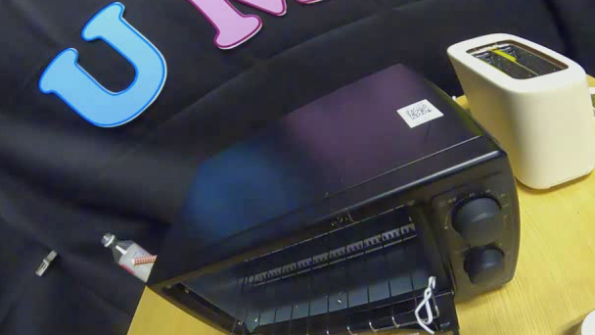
**Question:** Estimate, in the real 3D scene, the distance from pixel [480, 216] to pixel [108, 330]. Use m. Round it.
**Answer:** The real-world distance between pixel [480, 216] and pixel [108, 330] is approximately 1.08 meters.

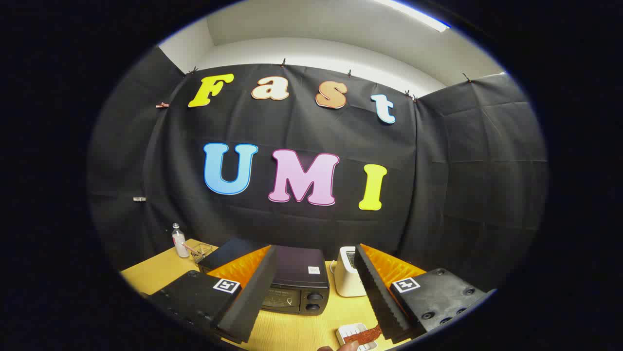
**Question:** Estimate, in the real 3D scene, the distance from the dark toaster oven near [297, 285] to the white appliance near [348, 278]. Use m. Round it.
**Answer:** The real-world distance between the dark toaster oven near [297, 285] and the white appliance near [348, 278] is approximately 0.20 meters.

